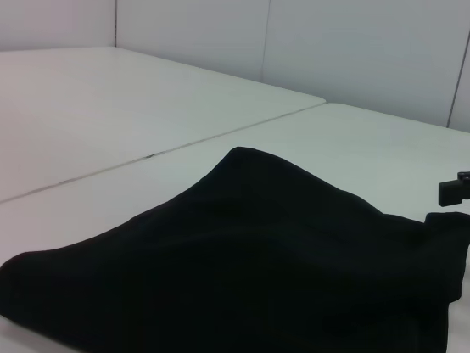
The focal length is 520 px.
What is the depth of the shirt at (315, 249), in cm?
37.8
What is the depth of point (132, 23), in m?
1.136
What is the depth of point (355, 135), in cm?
74.6
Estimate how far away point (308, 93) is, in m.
0.986
